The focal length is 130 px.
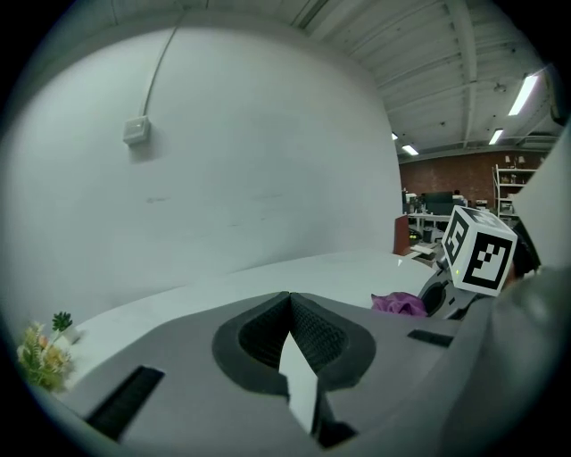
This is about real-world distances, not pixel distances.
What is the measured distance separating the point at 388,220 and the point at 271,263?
3.606 feet

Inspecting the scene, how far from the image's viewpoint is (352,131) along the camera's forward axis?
745mm

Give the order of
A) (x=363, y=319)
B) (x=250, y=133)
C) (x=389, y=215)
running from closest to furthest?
(x=363, y=319)
(x=250, y=133)
(x=389, y=215)

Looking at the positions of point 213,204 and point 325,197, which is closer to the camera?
point 213,204

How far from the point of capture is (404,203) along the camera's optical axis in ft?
8.028

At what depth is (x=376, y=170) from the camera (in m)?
0.891

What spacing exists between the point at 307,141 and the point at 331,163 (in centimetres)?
17.8

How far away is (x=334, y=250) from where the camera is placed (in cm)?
71.8

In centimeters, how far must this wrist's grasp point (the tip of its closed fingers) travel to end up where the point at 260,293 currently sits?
28.7

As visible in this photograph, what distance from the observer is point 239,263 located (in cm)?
49.0

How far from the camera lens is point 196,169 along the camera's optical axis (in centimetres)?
39.5

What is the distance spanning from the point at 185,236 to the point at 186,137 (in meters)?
0.359

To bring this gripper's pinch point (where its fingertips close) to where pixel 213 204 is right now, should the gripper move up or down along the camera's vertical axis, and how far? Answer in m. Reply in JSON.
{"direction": "up", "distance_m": 0.130}

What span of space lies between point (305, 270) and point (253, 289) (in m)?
0.184

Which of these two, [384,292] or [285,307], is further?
[384,292]

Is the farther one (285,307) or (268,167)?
(268,167)

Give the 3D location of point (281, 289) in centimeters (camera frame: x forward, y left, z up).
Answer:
(35.9, 1.7, -17.8)

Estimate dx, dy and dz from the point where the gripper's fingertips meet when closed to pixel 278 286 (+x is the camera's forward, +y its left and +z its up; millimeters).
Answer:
(262, 33, -123)

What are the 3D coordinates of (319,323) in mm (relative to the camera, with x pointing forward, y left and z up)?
(68, -19, -57)

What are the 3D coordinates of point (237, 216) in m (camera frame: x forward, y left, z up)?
(0.477, 0.183, 0.038)

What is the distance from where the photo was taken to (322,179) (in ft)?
2.114

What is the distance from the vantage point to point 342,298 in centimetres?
29.0

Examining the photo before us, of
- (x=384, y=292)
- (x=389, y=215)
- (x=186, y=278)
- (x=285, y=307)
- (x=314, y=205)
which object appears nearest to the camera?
(x=285, y=307)

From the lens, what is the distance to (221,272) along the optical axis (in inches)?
18.11

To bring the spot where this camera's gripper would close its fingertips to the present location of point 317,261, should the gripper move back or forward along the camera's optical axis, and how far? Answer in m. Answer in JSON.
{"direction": "forward", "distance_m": 0.392}

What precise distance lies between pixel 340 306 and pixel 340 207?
2.314 ft

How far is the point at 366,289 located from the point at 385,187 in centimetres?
105.8
